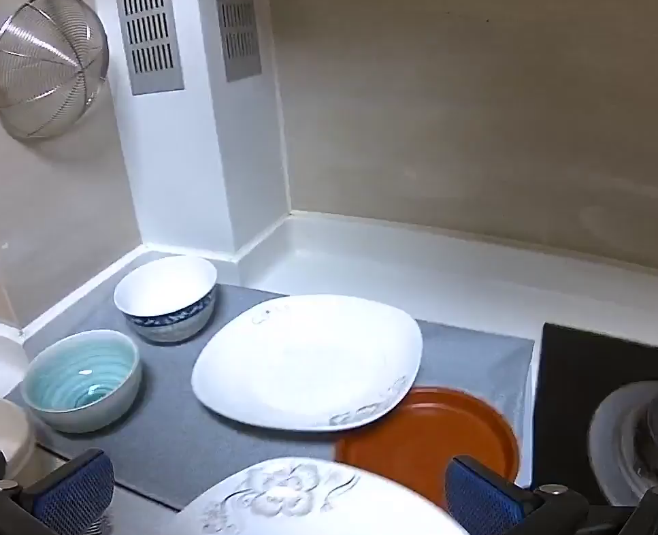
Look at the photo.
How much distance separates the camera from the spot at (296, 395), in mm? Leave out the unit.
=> 456
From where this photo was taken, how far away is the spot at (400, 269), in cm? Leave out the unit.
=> 69.2
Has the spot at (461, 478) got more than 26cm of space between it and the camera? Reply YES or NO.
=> NO.
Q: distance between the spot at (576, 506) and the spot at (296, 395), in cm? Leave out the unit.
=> 39.3
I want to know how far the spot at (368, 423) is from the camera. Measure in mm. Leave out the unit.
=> 407
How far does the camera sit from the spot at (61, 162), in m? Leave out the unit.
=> 0.519
